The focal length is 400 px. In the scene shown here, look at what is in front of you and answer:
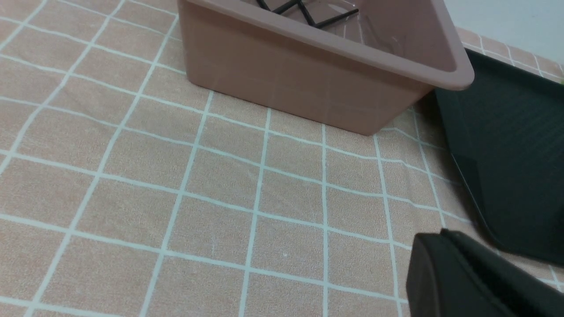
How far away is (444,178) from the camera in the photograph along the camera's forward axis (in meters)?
0.338

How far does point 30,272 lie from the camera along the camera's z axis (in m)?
0.189

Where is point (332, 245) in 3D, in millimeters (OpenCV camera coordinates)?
(31, 52, 255)

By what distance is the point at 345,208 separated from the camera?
0.917ft

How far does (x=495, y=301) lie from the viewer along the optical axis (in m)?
0.086

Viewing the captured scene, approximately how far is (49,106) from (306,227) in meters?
0.181

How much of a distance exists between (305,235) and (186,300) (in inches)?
3.29

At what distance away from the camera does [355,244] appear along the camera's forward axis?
0.261 meters

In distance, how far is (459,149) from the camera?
347 mm

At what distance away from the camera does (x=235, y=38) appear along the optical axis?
261 mm

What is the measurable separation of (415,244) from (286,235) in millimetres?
144

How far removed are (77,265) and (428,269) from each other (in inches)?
6.75

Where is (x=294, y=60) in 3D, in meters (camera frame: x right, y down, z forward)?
(0.007, -0.070, 0.270)

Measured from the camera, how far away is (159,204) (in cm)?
23.4

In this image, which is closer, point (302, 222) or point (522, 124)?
point (302, 222)

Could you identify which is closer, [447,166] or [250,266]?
[250,266]

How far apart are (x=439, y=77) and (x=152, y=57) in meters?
0.216

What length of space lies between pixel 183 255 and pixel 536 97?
488 millimetres

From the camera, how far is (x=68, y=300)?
18.6 centimetres

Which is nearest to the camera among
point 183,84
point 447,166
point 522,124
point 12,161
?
point 12,161

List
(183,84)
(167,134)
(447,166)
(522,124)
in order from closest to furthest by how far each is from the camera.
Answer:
(167,134) → (183,84) → (447,166) → (522,124)

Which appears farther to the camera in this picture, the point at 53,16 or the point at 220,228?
the point at 53,16

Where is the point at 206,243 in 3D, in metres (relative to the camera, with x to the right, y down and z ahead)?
(-0.044, 0.046, 0.227)
